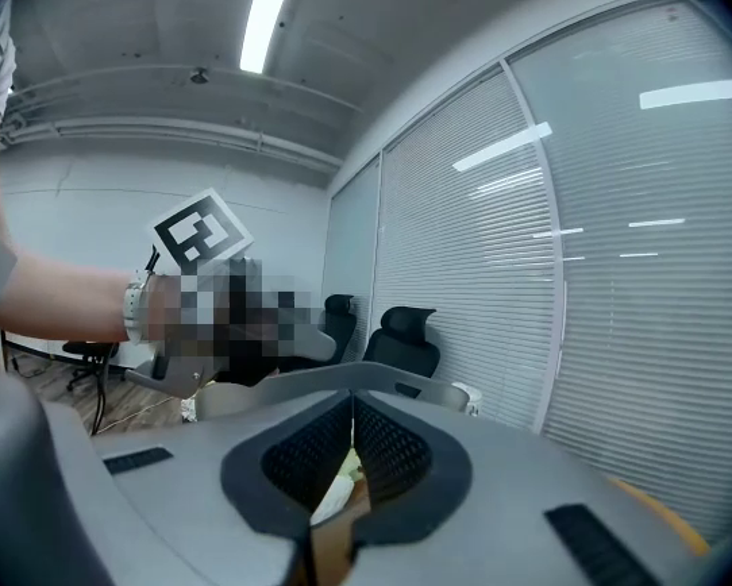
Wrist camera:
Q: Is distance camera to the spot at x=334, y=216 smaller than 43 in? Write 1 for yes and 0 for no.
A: 0
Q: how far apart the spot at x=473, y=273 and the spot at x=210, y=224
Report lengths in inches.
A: 34.8
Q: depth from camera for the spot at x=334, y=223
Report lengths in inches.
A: 85.3
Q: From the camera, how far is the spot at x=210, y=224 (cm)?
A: 12.6
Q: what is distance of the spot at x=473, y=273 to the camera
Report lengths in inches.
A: 31.6
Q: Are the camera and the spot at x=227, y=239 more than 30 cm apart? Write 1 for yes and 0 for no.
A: 0
